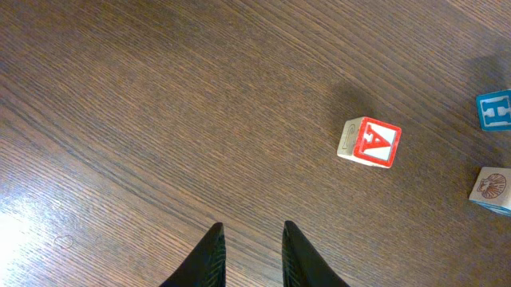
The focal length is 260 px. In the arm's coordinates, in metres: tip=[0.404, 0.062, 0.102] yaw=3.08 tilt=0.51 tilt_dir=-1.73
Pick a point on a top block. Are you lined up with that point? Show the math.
Top block: at (493, 103)
Going straight down, the gripper lands at: (247, 193)
Error right in the image ~ 0.195 m
Error up in the image ~ 0.073 m
Image right, in the arm's axes = (cos(yaw), sin(yaw)) = (cos(3.08), sin(3.08)) = (-0.998, 0.062)
Image up, in the arm's axes = (-sin(yaw), cos(yaw)) = (-0.062, -0.998)
Move = error right * image right + error up * image up = 0.195 * (-0.998, 0.062) + 0.073 * (-0.062, -0.998) = (-0.199, -0.061) m
New position = tip + move = (0.404, 0.062) + (-0.199, -0.061) = (0.205, 0.001) m
Distance to move = sqrt((-0.199)**2 + (-0.061)**2) = 0.208 m
Lined up (within 0.02 m)? 0.208 >= 0.02, so no
